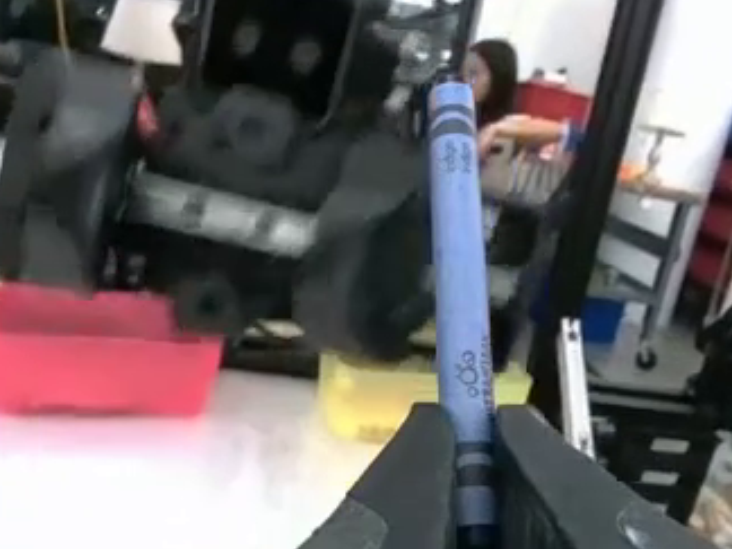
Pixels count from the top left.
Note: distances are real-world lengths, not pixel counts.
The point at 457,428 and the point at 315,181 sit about 0.16 metres from each other.
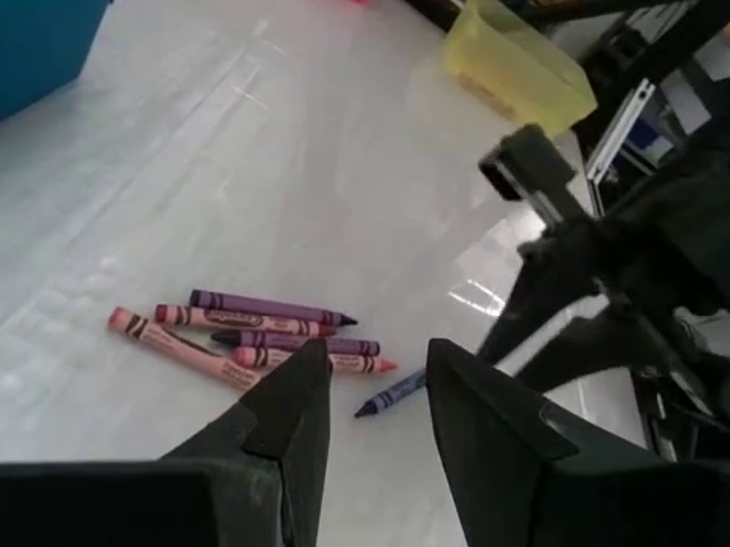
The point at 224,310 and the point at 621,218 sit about 0.19 metres from each other.
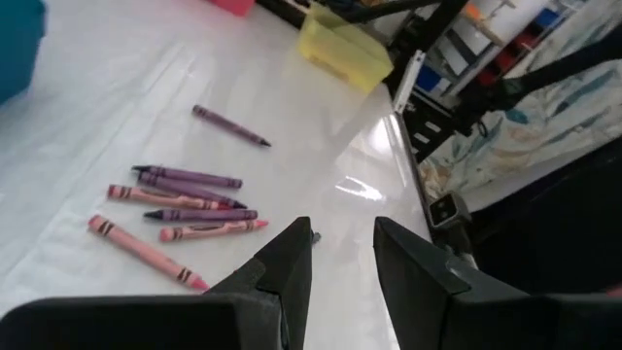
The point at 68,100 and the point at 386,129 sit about 0.48 metres from each other.
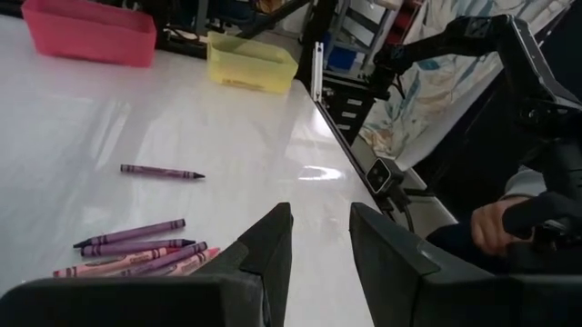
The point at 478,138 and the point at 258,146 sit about 1.92 metres from each other.
